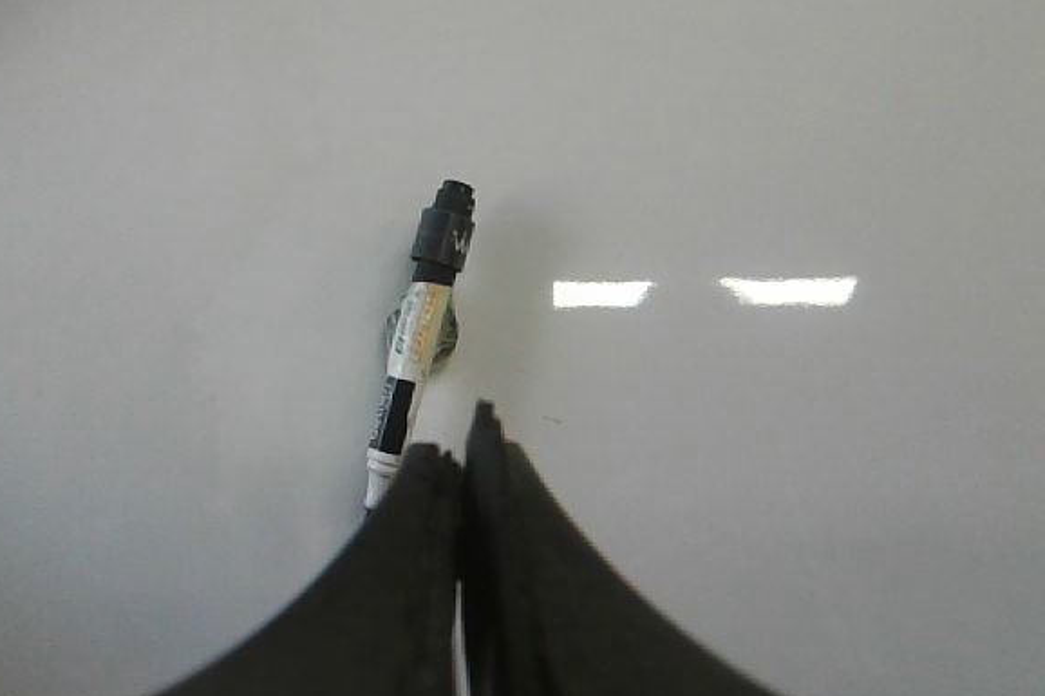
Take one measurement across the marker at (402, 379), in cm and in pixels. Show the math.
Physical size ≈ 13.1 cm
Edge pixels: (366, 506), (459, 183)
Size in pixels = sqrt((459 - 366)^2 + (506 - 183)^2) = 336 px
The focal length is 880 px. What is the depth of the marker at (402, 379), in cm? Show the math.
Depth = focal length * physical size / size in pixels = 880 * 13.1 / 336 = 34.3 cm
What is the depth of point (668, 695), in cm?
6.4
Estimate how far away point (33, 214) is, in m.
0.383
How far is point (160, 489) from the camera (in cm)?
36.6
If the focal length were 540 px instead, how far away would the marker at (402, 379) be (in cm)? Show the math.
Depth = focal length * physical size / size in pixels = 540 * 13.1 / 336 = 21.1 cm
